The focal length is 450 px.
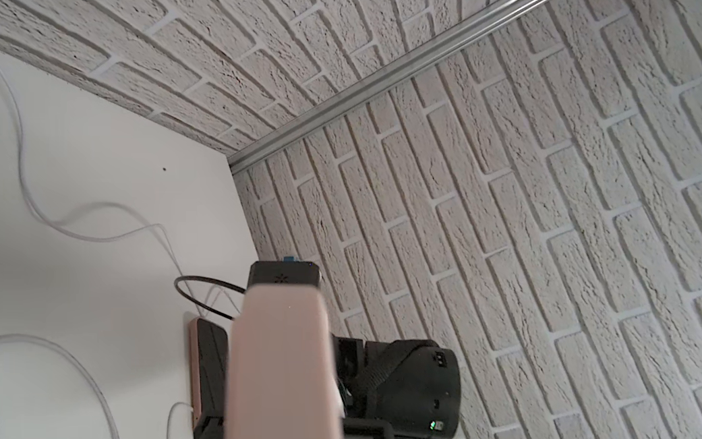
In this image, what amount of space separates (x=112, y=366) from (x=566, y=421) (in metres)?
0.685

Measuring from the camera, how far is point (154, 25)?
499mm

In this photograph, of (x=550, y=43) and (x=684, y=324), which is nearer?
(x=684, y=324)

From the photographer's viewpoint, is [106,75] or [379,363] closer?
[379,363]

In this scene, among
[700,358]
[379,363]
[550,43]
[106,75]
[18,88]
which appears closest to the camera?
[379,363]

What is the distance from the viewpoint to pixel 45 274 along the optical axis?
38.3 centimetres

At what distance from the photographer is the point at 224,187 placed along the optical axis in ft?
2.669

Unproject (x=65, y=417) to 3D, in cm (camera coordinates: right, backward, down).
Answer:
(-24.6, -34.7, 16.0)

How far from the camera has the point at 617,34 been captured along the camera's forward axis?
80.4cm

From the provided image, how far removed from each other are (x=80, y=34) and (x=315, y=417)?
0.532m

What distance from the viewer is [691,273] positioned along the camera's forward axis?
747mm

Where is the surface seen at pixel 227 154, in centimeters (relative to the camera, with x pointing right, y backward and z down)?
(-24.2, -85.6, -11.5)

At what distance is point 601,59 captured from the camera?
2.643 ft

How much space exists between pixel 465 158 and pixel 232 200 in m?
0.418

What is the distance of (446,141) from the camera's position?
847 millimetres

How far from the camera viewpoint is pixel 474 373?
31.50 inches

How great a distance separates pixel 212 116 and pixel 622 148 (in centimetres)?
63.4

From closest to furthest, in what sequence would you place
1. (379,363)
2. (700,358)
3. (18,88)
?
(379,363) → (18,88) → (700,358)

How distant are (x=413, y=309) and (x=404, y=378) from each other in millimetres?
540

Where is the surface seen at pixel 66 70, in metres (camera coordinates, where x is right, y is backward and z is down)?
(-0.332, -0.492, -0.163)

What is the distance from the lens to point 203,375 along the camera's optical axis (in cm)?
52.7

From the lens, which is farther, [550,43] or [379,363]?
[550,43]

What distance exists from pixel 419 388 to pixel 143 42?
1.520ft
